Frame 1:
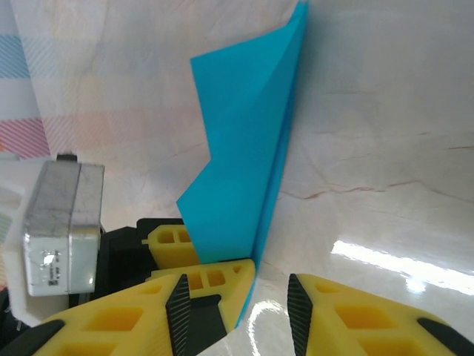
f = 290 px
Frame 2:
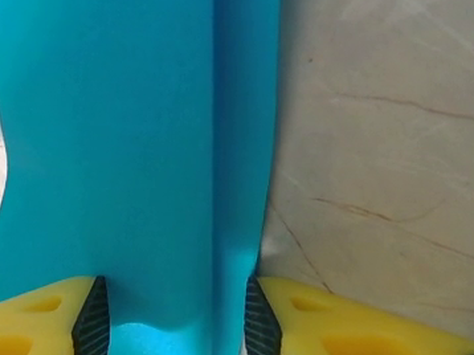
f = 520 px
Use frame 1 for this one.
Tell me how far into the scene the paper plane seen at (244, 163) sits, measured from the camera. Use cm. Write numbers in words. Fifteen centimetres.
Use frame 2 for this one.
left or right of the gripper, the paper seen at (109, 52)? Left.
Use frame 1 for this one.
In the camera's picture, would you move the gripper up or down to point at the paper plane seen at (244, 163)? Up.
